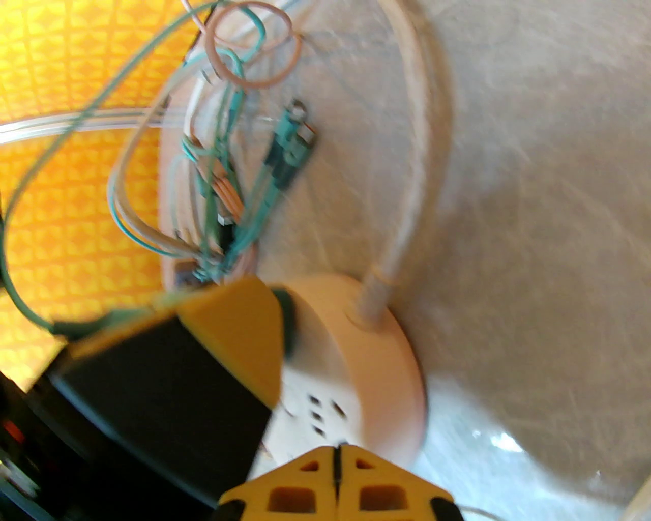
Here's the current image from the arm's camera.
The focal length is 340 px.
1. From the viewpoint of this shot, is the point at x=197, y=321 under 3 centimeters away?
Nope
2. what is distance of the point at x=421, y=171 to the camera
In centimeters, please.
10.0 centimeters
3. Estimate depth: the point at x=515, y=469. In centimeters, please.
8.0 centimeters
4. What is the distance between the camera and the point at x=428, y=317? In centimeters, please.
10.8 centimeters
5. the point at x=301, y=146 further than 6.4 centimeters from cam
Yep
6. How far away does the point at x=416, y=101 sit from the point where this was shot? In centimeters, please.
9.6 centimeters
